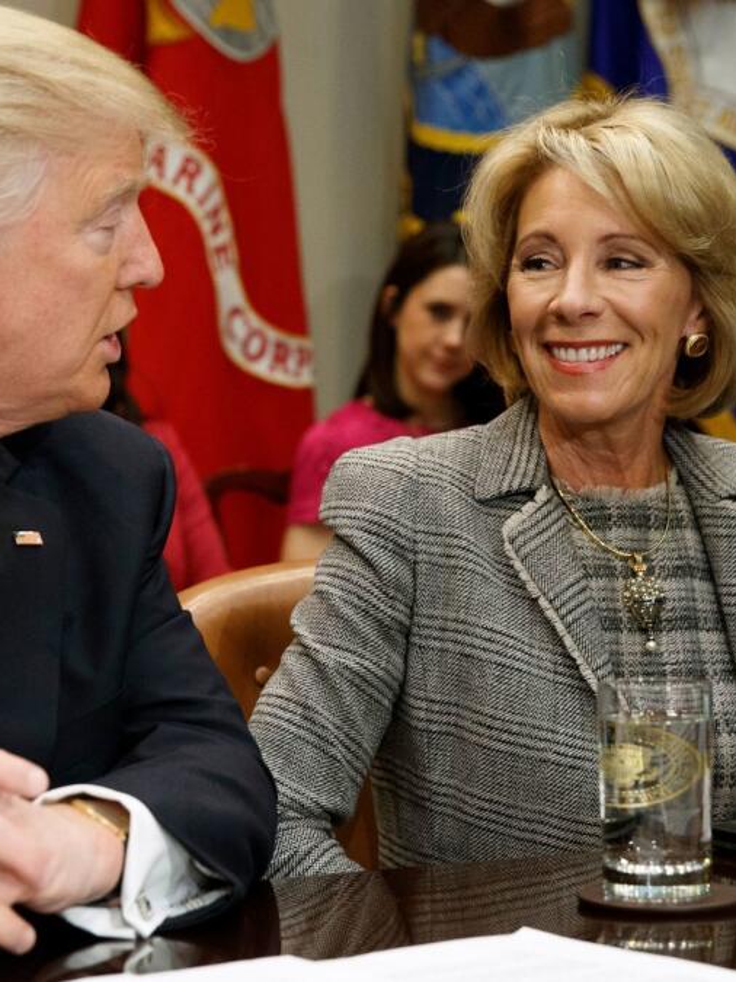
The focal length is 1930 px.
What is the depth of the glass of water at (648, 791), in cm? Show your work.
Opposite edges: (656, 679), (656, 901)
True size ~ 16.4 cm
Size in the image = 901 - 679 = 222 px
Depth = focal length * true size / size in the image = 1930 * 16.4 / 222 = 142.6 cm
